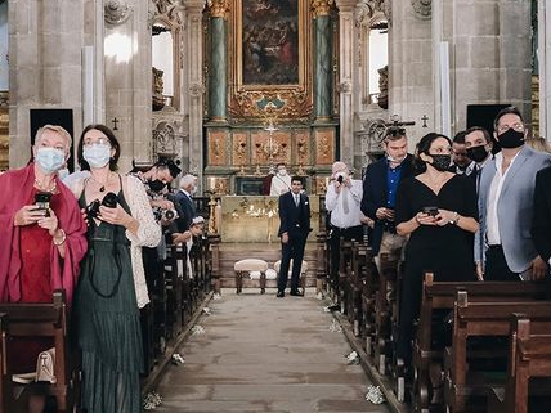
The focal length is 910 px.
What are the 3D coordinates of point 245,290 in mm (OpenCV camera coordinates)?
(-469, 1294, 14170)

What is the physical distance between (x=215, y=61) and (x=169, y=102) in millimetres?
1948

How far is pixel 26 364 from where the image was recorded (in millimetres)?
4235

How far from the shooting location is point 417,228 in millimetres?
5777

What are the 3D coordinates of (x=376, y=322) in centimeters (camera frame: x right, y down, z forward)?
(82, 94, 747)

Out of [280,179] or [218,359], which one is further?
[280,179]

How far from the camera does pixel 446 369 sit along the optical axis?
15.0 ft

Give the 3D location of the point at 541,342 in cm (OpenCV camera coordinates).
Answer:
(92, 47, 319)

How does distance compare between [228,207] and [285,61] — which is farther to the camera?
[285,61]

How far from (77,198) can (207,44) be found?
73.8 feet

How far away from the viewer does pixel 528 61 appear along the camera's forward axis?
41.4ft

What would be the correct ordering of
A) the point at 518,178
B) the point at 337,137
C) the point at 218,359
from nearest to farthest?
the point at 518,178, the point at 218,359, the point at 337,137

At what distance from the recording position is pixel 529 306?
13.0ft

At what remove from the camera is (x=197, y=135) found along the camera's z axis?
2610cm

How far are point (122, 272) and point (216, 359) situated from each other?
367 centimetres

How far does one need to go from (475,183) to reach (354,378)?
6.29 feet

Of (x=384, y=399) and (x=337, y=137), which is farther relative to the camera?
(x=337, y=137)

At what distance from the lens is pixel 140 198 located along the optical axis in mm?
4699

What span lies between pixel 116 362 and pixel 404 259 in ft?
7.48

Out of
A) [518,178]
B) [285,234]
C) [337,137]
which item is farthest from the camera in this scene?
[337,137]

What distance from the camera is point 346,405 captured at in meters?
6.21

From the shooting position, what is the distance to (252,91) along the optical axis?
27.0 meters

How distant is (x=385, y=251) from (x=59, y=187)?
11.4ft
